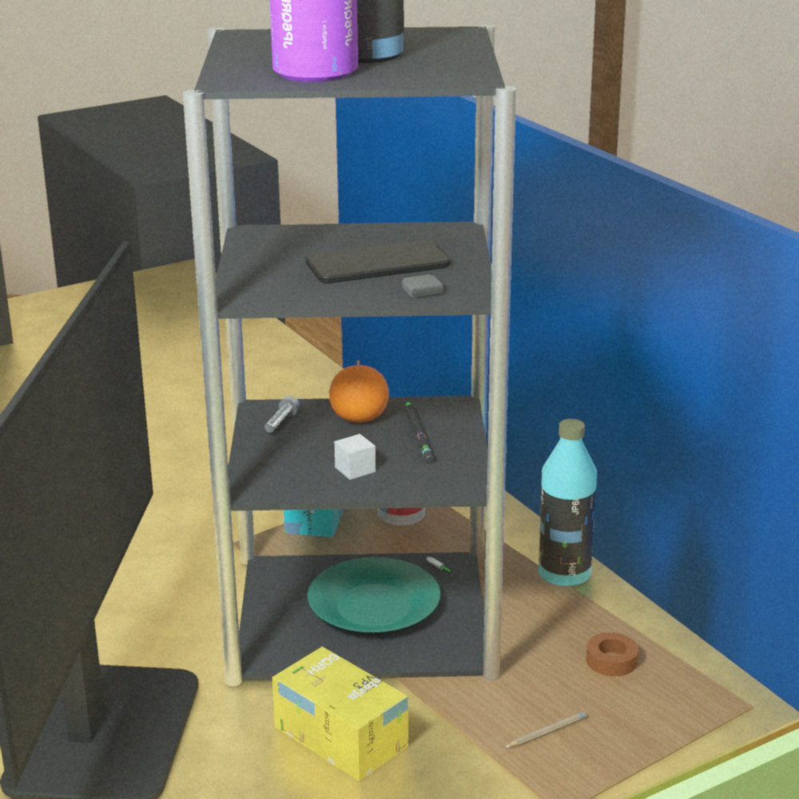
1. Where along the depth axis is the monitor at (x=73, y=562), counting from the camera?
1.49 meters
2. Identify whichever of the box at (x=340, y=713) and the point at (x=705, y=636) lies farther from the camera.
The point at (x=705, y=636)
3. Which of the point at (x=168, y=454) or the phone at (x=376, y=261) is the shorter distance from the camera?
The phone at (x=376, y=261)
